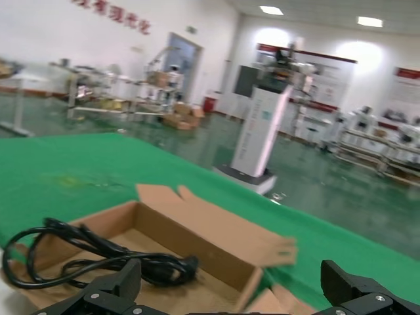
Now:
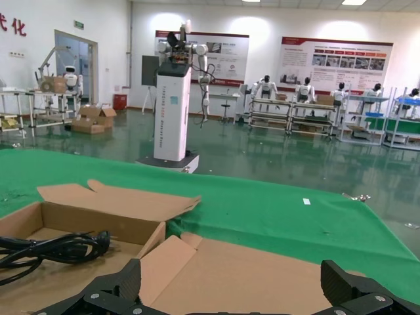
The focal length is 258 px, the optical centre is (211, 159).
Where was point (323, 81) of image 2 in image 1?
out of view
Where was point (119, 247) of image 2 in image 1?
[204, 279]
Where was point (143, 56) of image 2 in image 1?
[242, 66]
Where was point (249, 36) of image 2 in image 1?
[357, 62]
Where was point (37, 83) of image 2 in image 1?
[144, 75]
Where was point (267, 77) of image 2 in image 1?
[368, 108]
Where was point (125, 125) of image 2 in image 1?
[208, 128]
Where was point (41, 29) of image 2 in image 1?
[159, 30]
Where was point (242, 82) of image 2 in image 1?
[336, 108]
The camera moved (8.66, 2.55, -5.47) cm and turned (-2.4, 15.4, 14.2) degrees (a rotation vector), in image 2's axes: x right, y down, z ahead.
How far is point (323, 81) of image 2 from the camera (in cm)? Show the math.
Match in image 1: out of view, so can't triangulate
Depth ~ 611.0 cm
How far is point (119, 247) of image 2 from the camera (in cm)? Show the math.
Match in image 1: (204, 279)
Lens distortion: small
Without the rotation = (204, 279) rotated by (2.4, -15.4, -14.2) degrees = (163, 276)
Parallax in x = 163 - 119 = 44 px
Pixels from centre = 163 - 211 = -48 px
Depth = (focal length * move right - pixels from centre * move ahead) / parallax = (258 * 8.66 - (-48) * (-5.47)) / 44 = (2234.28 - 262.56) / 44 = 1971.72 / 44 = 44.8 cm
